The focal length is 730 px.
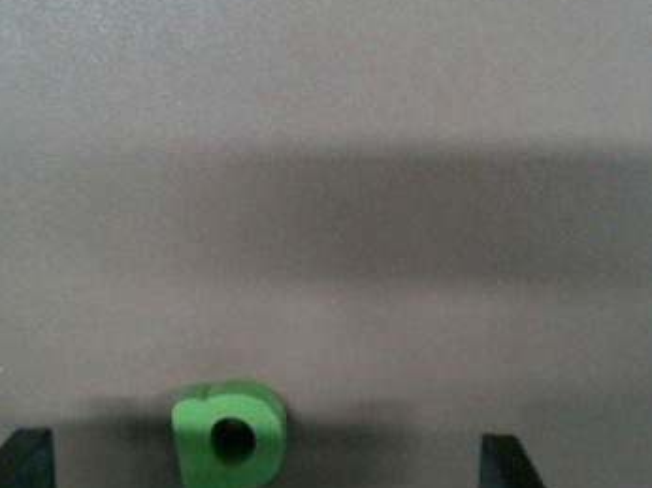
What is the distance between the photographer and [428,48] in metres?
0.156

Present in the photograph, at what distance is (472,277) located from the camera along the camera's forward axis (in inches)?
6.57

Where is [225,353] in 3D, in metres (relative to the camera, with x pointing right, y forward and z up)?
(-0.023, 0.171, -0.025)

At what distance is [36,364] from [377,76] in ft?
0.337

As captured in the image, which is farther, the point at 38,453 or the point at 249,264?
the point at 249,264

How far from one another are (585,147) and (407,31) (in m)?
0.047

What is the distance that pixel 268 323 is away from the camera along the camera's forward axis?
169 mm

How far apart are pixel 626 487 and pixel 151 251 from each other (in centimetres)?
12.5

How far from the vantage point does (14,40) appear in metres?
0.155

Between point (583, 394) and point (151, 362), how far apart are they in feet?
0.330

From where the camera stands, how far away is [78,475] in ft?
0.584

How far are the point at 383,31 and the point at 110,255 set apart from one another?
7.9 centimetres

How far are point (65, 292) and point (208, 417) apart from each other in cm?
4.3

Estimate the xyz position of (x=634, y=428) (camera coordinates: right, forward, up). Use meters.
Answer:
(0.073, 0.175, -0.043)

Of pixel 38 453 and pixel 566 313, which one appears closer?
pixel 38 453

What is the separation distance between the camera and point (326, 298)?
168mm

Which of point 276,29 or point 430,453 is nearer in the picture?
point 276,29

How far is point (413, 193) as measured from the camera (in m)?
0.163

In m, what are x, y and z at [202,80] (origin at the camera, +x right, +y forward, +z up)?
(-0.027, 0.157, 0.036)

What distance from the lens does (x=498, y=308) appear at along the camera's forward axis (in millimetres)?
168

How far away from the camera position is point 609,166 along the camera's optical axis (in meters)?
0.161
